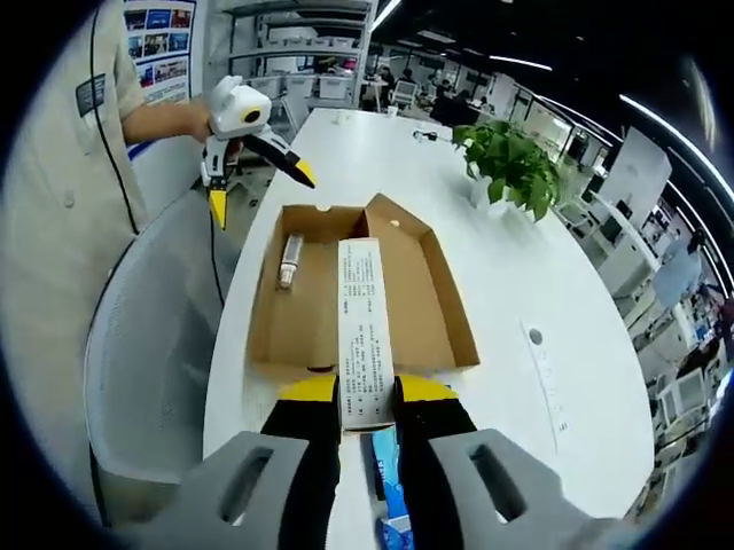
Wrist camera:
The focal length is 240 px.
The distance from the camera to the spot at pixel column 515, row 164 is 50 centimetres.
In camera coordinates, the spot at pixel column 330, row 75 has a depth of 172 centimetres.
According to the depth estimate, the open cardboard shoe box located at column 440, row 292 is 42 centimetres from the camera.
